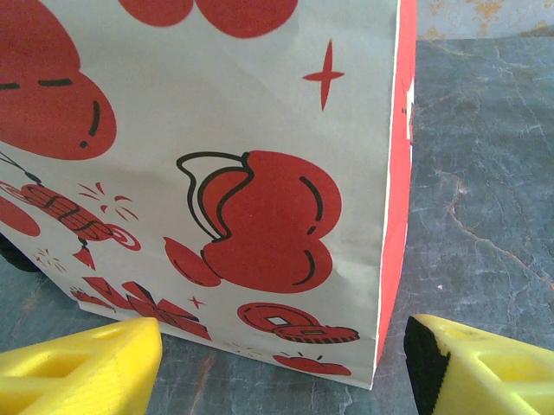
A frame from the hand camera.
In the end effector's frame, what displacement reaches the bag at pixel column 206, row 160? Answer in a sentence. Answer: In the end effector's own frame, reaching the bag at pixel column 206, row 160 takes a move of 0.8 inches left, 1.7 inches up and 0.8 inches forward.
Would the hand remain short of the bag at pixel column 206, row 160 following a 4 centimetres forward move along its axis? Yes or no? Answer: no
